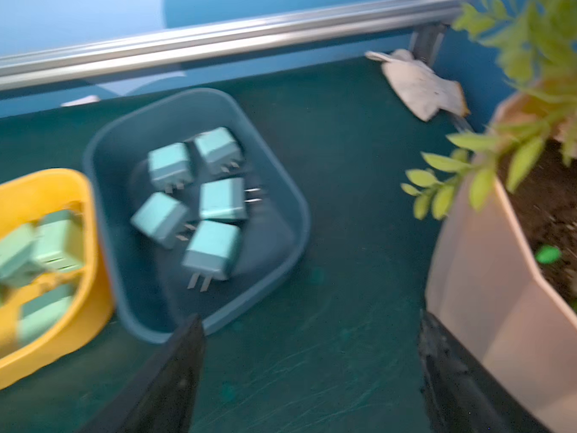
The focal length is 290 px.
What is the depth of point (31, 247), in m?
0.288
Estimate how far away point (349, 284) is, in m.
0.289
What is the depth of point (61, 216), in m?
0.294
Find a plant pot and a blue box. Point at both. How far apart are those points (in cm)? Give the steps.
Plant pot: at (484, 284), depth ≈ 16.9 cm
Blue box: at (285, 178), depth ≈ 28.3 cm
Difference in the image plane ≈ 13.7 cm
Depth difference = 28.3 - 16.9 = 11.4 cm
Total distance = sqrt(difference in the image plane^2 + depth difference^2) = sqrt(13.7^2 + 11.4^2) = 17.8 cm
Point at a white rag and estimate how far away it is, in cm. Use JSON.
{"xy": [419, 83], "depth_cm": 43.5}
